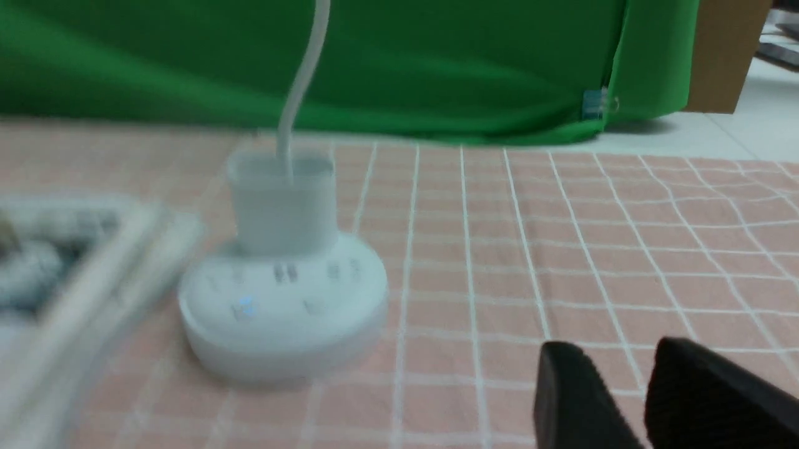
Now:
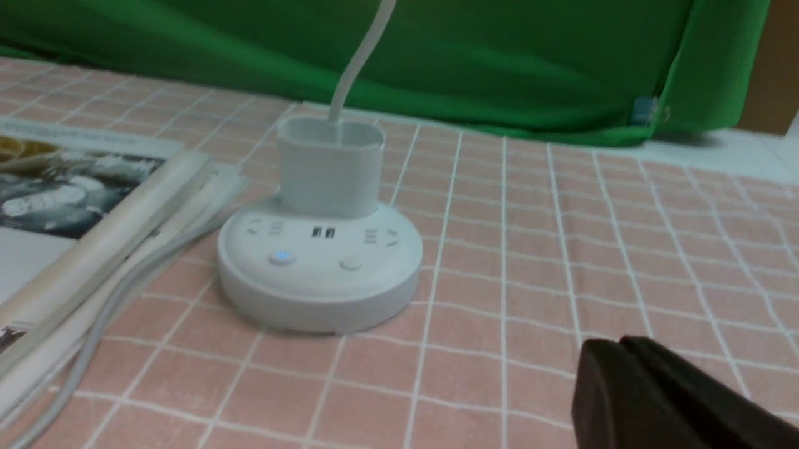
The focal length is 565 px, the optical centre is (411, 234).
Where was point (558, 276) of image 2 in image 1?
[525, 285]
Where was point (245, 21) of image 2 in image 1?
[186, 59]
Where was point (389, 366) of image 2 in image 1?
[366, 405]
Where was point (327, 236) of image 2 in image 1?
[290, 276]
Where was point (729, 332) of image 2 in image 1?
[696, 319]
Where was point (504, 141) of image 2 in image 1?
[461, 150]
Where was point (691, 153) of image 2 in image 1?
[645, 140]
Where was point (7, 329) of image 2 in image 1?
out of view
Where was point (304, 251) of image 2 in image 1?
[267, 297]
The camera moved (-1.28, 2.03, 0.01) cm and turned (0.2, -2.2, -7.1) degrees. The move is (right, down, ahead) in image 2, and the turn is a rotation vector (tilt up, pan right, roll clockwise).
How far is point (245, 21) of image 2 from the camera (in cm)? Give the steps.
In image 1: (186, 59)
Lens distortion: small
With the camera's turn undone = (186, 59) rotated by (-0.2, 2.2, 7.1) degrees = (234, 39)
Parallax in y = 39 - 21 = 18 px
Pixels from centre = 39 - 234 = -195 px
Depth = (focal length * move down - pixels from centre * move ahead) / parallax = (565 * 2.03 - (-195) * 0.01) / 18 = (1146.95 - (-1.95)) / 18 = 1148.9 / 18 = 63.8 cm
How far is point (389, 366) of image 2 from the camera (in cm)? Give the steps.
In image 1: (366, 405)
Lens distortion: small
With the camera's turn undone = (366, 405) rotated by (-0.2, 2.2, 7.1) degrees = (367, 401)
Parallax in y = 401 - 366 = 35 px
Pixels from centre = 401 - 234 = 167 px
Depth = (focal length * move down - pixels from centre * move ahead) / parallax = (565 * 2.03 - 167 * 0.01) / 35 = (1146.95 - 1.67) / 35 = 1145.28 / 35 = 32.7 cm
